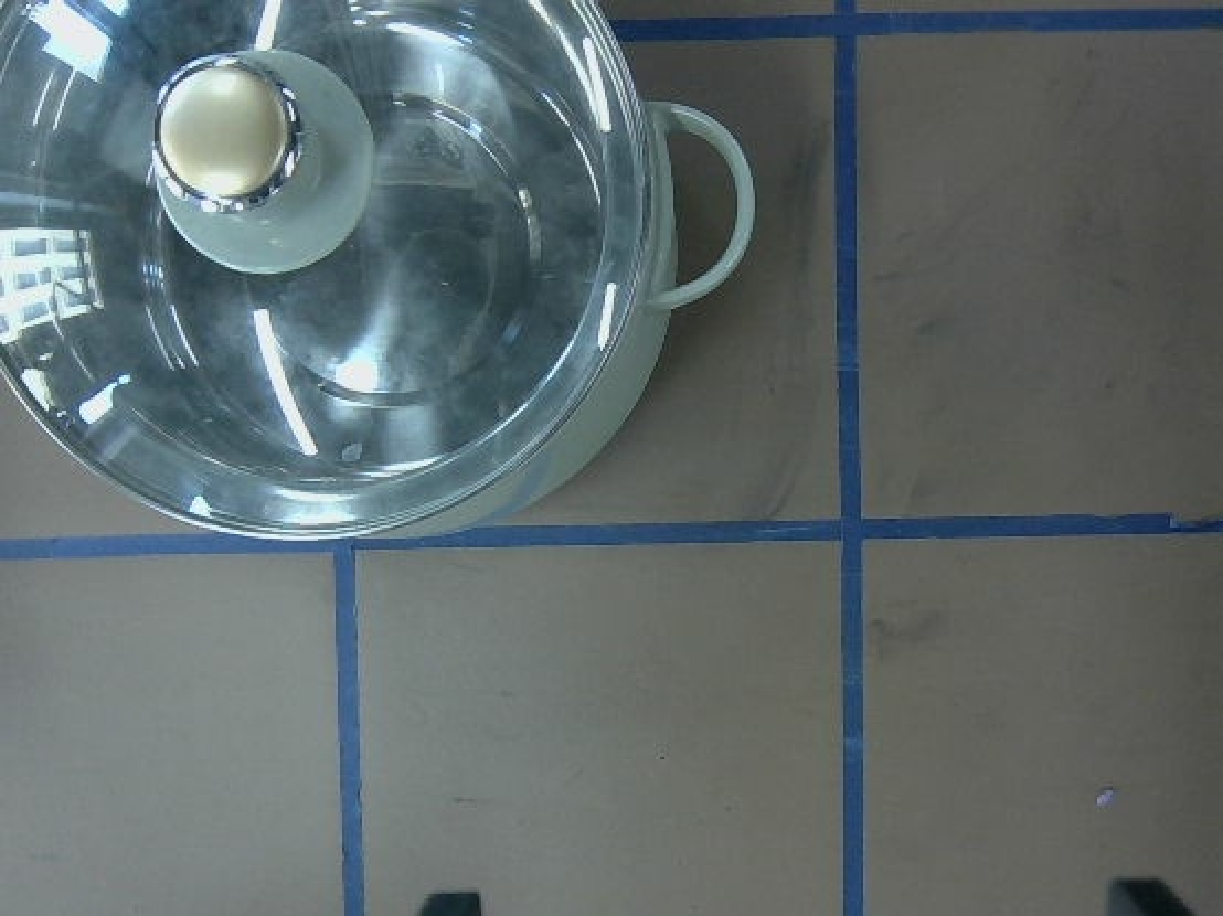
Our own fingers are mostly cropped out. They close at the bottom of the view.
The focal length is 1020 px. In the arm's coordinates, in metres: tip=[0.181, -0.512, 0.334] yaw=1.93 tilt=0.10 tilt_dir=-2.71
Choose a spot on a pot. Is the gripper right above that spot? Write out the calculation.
Pot: at (400, 237)
Going straight down, the gripper lands at: (745, 657)
Error right in the image ≈ -0.141 m
Error up in the image ≈ 0.187 m
Image right, in the arm's axes = (cos(yaw), sin(yaw)) = (cos(1.93), sin(1.93)) = (-0.352, 0.936)
Image up, in the arm's axes = (-sin(yaw), cos(yaw)) = (-0.936, -0.352)
Move = error right · image right + error up · image up = -0.141 · (-0.352, 0.936) + 0.187 · (-0.936, -0.352) = (-0.125, -0.198) m
Goal = tip + move = (0.181, -0.512) + (-0.125, -0.198) = (0.056, -0.710) m
Length of the move = √((-0.125)² + (-0.198)²) = 0.234 m
Lined up (within 0.02 m)? 0.234 ≥ 0.02, so no
